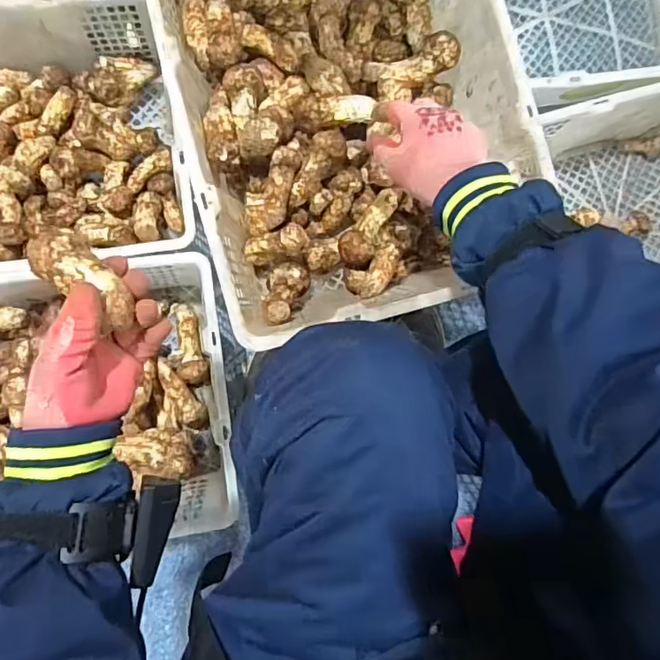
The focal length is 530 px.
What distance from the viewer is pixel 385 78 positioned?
0.609m

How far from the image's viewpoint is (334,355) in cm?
40.2

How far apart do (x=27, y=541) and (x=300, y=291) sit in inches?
15.57

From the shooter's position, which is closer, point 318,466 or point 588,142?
point 318,466

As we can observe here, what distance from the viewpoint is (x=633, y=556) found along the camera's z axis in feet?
0.968

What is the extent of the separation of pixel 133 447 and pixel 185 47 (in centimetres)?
52.4

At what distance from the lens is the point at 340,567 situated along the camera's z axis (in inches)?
14.96

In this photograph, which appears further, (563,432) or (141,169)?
(141,169)

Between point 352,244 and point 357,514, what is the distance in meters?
0.321

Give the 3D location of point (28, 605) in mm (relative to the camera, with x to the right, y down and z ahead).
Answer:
(-169, 152, 302)

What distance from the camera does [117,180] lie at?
2.456 ft

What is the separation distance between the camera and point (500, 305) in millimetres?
372

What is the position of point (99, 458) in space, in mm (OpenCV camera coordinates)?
(-165, 91, 380)

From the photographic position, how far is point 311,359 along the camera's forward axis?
407 millimetres

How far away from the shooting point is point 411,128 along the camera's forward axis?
0.442 m

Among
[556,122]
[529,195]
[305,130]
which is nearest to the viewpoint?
[529,195]

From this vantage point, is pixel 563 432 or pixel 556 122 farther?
pixel 556 122

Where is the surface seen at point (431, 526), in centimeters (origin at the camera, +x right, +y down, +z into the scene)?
(7.0, 13.7, 40.3)

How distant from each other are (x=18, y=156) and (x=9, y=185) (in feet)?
0.137

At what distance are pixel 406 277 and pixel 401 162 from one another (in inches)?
9.09

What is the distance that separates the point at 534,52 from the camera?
0.852m

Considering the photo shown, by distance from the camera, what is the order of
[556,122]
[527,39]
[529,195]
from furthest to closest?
[527,39], [556,122], [529,195]

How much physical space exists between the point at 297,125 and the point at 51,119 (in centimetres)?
39.7
